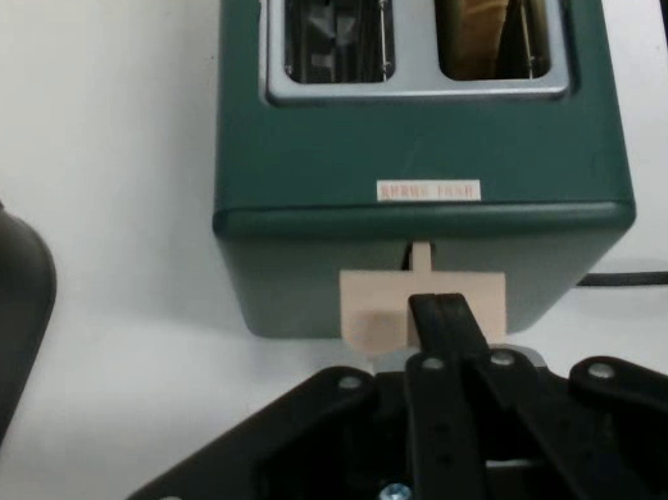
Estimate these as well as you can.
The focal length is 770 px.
For the log: distance between the pale lever located at column 381, row 305 and point column 612, row 146? Tell me briefly.
7.9 centimetres

Estimate the camera's range to point column 466, row 495. Answer in a sentence.
Its depth is about 10.4 centimetres.

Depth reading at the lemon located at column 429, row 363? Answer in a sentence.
There isn't a lemon in this view.

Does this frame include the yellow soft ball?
Nope

